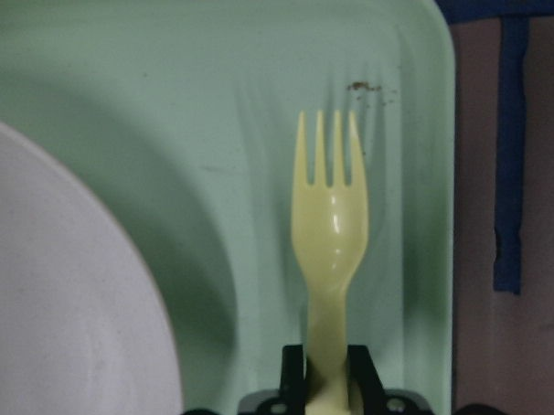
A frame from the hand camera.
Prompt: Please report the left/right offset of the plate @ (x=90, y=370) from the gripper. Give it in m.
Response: Left: 0.092 meters

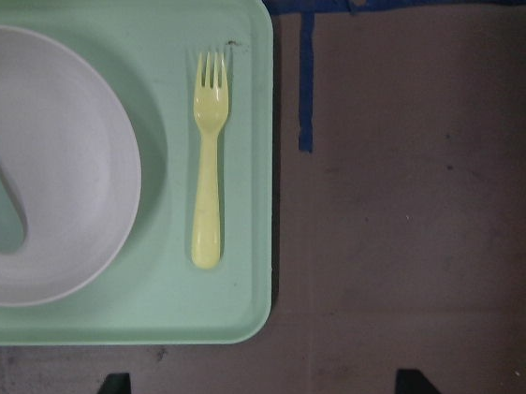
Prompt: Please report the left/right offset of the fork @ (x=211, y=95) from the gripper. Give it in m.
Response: Left: 0.025 meters

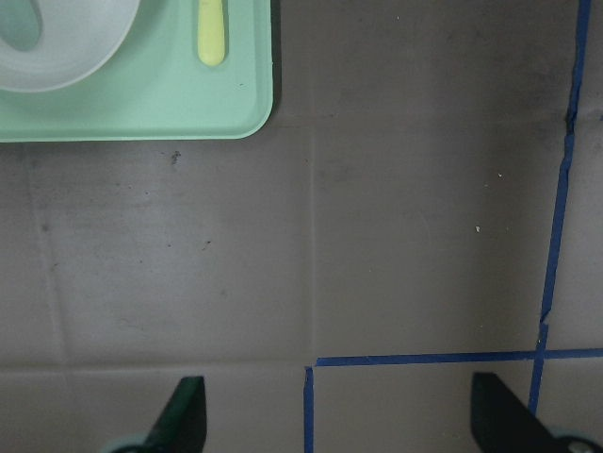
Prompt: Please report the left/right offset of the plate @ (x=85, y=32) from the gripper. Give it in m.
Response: Left: 0.193 meters

